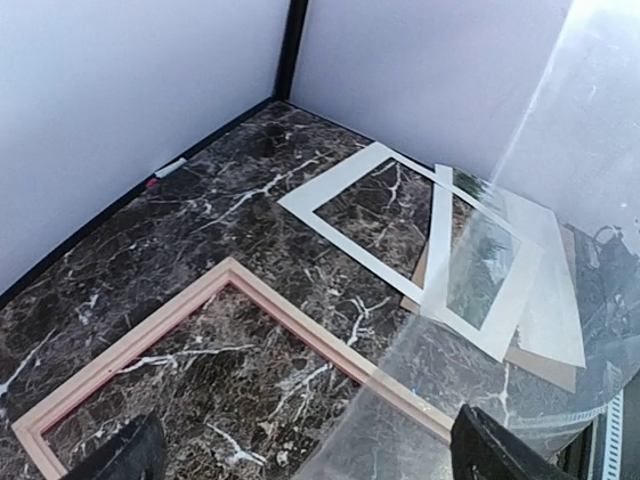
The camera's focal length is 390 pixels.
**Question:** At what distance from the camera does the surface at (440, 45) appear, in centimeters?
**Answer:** 67.5

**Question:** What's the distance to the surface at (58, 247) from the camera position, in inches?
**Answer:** 18.2

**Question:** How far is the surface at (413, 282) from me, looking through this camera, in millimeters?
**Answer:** 544

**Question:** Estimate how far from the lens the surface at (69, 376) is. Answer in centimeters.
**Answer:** 34.5

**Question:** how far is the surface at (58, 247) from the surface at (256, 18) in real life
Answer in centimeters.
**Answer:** 52.7

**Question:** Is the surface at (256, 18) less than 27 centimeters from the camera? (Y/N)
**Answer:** N.

